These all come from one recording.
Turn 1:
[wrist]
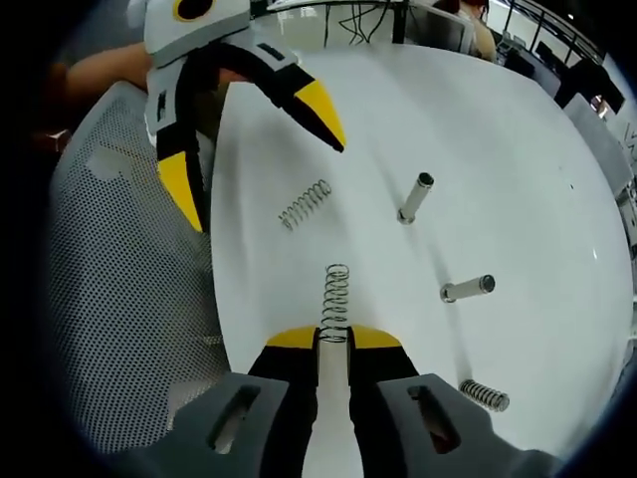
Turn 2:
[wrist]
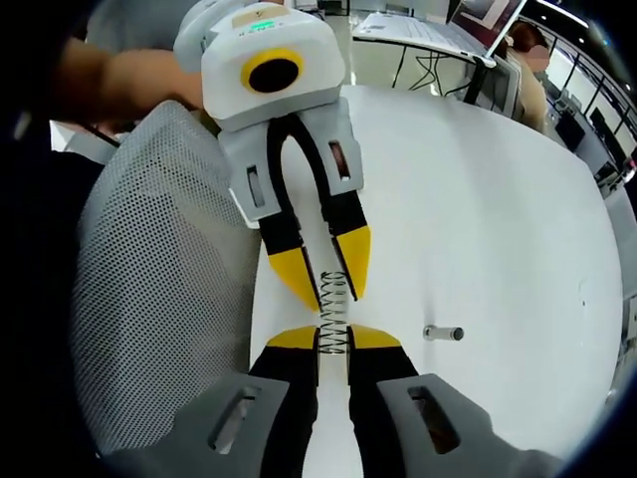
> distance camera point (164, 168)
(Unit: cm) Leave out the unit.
13.9
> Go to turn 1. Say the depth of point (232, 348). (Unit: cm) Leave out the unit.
15.1
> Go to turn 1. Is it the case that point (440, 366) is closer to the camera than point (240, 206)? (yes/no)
yes
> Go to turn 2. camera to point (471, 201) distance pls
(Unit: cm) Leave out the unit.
24.3
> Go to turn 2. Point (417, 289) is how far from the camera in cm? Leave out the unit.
20.2
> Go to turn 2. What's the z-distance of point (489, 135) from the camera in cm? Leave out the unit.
30.6
